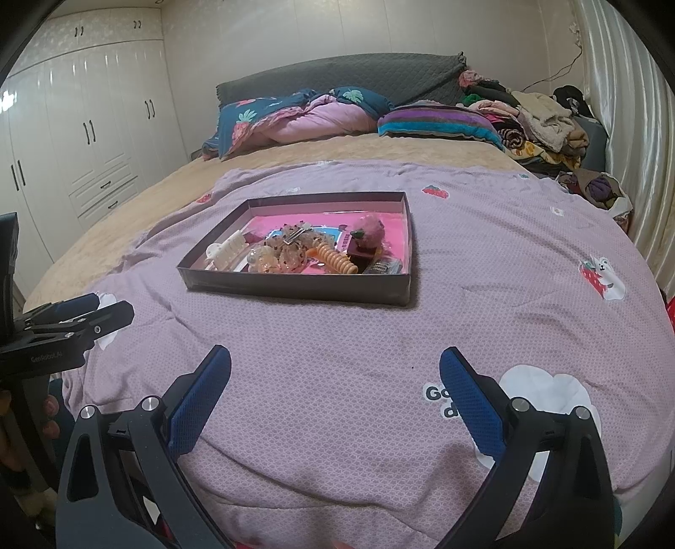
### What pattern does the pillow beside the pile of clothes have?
It has colourful stripes, including purple and teal.

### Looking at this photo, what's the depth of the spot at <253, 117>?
115.4 centimetres

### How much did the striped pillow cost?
The photo can't show that.

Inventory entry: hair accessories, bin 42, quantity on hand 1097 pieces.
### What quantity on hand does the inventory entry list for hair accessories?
1097 pieces

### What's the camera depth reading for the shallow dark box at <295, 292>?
28.3 centimetres

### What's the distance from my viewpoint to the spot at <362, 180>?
56.9 centimetres

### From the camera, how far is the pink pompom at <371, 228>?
28.0 centimetres

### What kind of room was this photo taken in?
It was taken in a bedroom.

